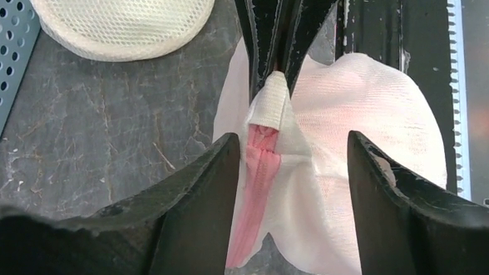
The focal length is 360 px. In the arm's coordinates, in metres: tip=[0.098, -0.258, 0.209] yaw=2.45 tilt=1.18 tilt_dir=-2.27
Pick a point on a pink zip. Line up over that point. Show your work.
Pink zip: pixel (263, 160)
Where the gripper would land: (292, 141)
Error right in the image: about -0.011 m
Error up in the image: about -0.008 m
Image right, in the arm's axes = (cos(yaw), sin(yaw)) = (cos(2.45), sin(2.45)) = (-0.770, 0.638)
Image up, in the arm's axes = (-sin(yaw), cos(yaw)) = (-0.638, -0.770)
Move = error right * image right + error up * image up = -0.011 * (-0.770, 0.638) + (-0.008) * (-0.638, -0.770) = (0.014, -0.001) m
Target = tip + move = (0.098, -0.258) + (0.014, -0.001) = (0.112, -0.259) m
Distance to move = sqrt(0.014^2 + (-0.001)^2) = 0.014 m
Lined up before the move (within 0.02 m)? 0.014 < 0.02, so yes
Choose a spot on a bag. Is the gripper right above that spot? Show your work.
Bag: pixel (356, 95)
Where the gripper would land: (292, 141)
Error right in the image: about 0.038 m
Error up in the image: about 0.037 m
Image right, in the arm's axes = (cos(yaw), sin(yaw)) = (cos(2.45), sin(2.45)) = (-0.770, 0.638)
Image up, in the arm's axes = (-sin(yaw), cos(yaw)) = (-0.638, -0.770)
Move = error right * image right + error up * image up = 0.038 * (-0.770, 0.638) + 0.037 * (-0.638, -0.770) = (-0.053, -0.004) m
Target = tip + move = (0.098, -0.258) + (-0.053, -0.004) = (0.045, -0.262) m
Distance to move = sqrt((-0.053)^2 + (-0.004)^2) = 0.053 m
Lined up (within 0.02 m)? 0.053 >= 0.02, so no
